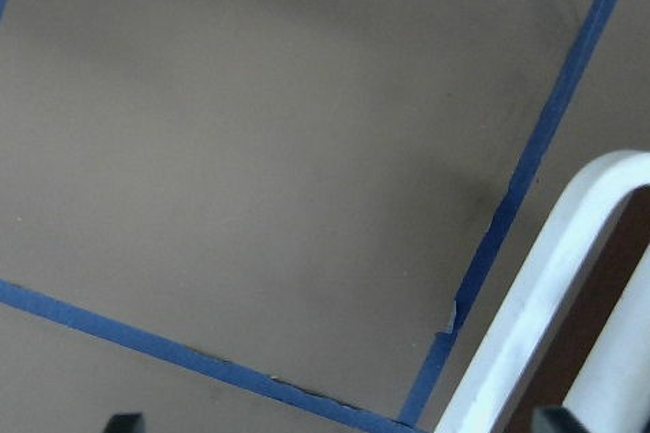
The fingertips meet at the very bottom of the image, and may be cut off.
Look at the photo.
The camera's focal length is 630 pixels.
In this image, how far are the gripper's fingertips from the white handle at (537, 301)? Measured at the fingertips, my distance to the white handle at (537, 301) is 5.9 cm.
